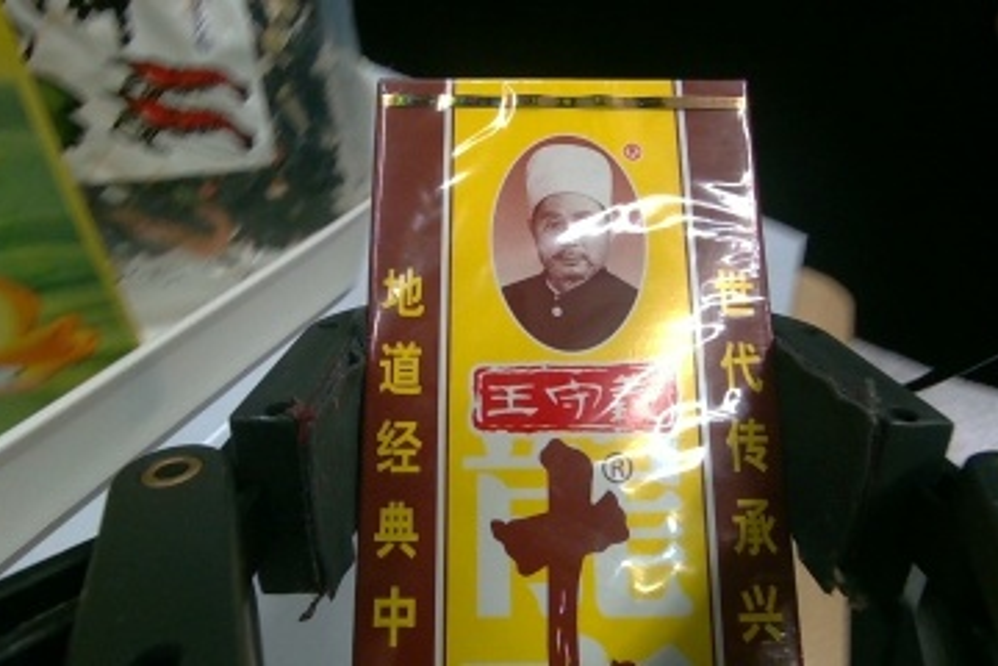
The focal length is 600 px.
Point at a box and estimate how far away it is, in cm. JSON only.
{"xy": [575, 534], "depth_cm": 7.3}
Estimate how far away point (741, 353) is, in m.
0.079
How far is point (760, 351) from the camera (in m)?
0.079
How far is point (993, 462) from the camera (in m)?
0.061
